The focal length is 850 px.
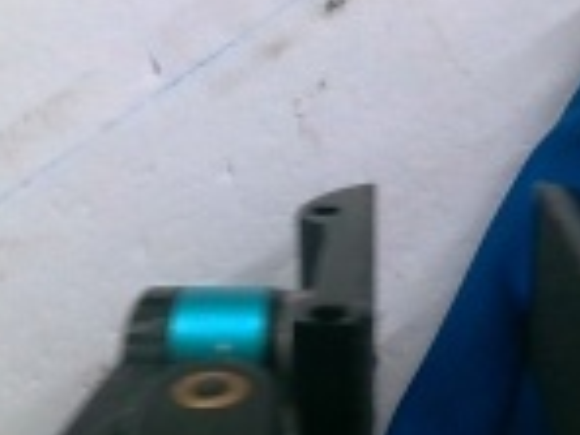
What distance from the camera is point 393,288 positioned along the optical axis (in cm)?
11.5

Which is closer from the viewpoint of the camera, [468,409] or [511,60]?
[468,409]

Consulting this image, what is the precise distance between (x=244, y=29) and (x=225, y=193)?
29 millimetres

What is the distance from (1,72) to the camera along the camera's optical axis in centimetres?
13.5

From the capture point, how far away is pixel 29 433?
0.11 meters

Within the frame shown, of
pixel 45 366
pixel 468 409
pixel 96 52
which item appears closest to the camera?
pixel 468 409

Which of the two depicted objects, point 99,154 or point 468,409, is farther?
point 99,154

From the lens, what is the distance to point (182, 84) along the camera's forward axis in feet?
0.43

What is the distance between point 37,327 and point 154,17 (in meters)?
0.05

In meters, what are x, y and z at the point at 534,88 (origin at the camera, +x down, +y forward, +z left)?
(-0.020, 0.128, -0.038)

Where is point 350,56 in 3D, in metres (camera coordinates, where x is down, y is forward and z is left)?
(-0.025, 0.133, -0.010)

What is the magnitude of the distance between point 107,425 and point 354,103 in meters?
0.07

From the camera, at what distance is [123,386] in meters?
0.08

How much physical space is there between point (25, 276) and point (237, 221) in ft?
0.10

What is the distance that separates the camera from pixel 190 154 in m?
0.13

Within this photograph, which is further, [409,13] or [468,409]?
[409,13]

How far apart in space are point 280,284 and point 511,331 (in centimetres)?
3.4

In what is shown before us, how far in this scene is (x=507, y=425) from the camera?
94 mm

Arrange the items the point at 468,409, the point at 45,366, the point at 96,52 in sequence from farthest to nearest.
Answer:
the point at 96,52 > the point at 45,366 > the point at 468,409

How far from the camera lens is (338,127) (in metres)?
0.13

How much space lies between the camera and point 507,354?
96 millimetres

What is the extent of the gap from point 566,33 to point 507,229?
0.04m

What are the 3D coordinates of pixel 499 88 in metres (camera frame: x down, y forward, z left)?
(-0.020, 0.129, -0.032)
